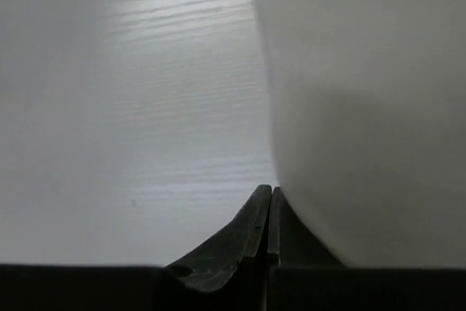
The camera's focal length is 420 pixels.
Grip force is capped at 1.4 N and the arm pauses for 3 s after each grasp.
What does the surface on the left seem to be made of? It looks like pale wood or a wood-effect laminate, judging by its faint grain lines.
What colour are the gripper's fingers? Black or very dark grey.
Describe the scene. A dark gripper sits at the bottom of a dim, blurry view. Behind it is a pale surface with faint streaks on the left, and a plain greyish-beige shape with a curved edge fills the right side.
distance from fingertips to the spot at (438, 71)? roughly 12.4 centimetres
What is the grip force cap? The grip force is capped at 1.4 N.
